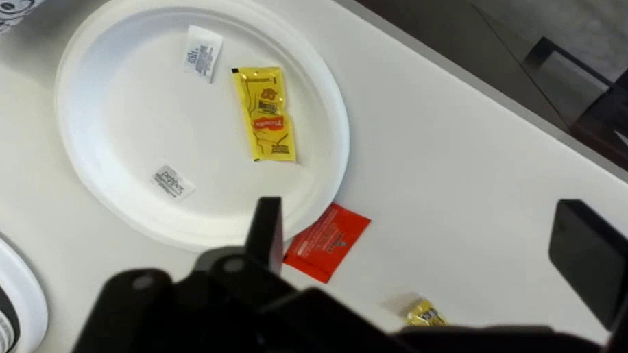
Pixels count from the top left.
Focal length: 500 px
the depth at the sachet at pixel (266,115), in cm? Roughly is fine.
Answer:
38 centimetres.
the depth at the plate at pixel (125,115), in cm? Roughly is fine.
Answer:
40 centimetres.
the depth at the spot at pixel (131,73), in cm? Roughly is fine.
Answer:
38 centimetres.
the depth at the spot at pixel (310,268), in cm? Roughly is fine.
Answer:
46 centimetres.
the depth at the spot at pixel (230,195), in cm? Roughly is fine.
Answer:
43 centimetres.
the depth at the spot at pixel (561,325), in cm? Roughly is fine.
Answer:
47 centimetres.
